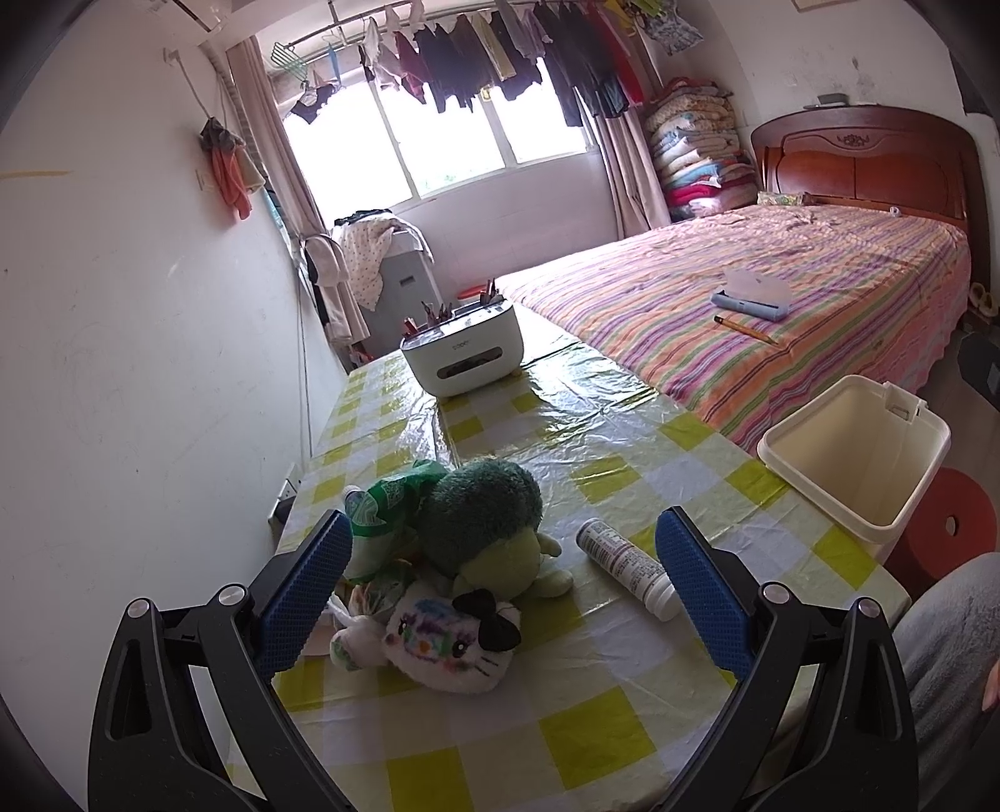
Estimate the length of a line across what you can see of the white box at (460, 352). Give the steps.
Real size ≈ 19.0 cm
Edges: (412, 372), (519, 328)
Size in pixels = √((519 − 412)² + (372 − 328)²) = 116 px
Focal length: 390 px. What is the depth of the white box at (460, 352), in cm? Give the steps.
Depth = focal length × real size ÷ size in pixels = 390 × 19.0 ÷ 116 = 63.9 cm
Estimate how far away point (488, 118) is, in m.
2.31
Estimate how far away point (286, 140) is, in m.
1.30
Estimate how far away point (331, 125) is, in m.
2.03
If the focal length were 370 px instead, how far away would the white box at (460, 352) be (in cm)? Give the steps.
Depth = focal length × real size ÷ size in pixels = 370 × 19.0 ÷ 116 = 60.6 cm
